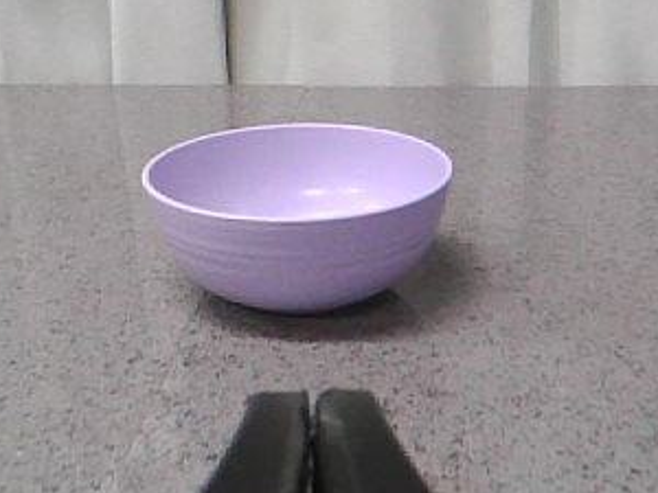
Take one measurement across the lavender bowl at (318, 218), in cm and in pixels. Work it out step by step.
True size ≈ 11.3 cm
Edges: (156, 218), (439, 218)
Size in pixels = 439 − 156 = 283 px
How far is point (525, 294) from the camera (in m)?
0.473
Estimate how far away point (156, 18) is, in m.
0.846
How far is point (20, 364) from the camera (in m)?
0.424
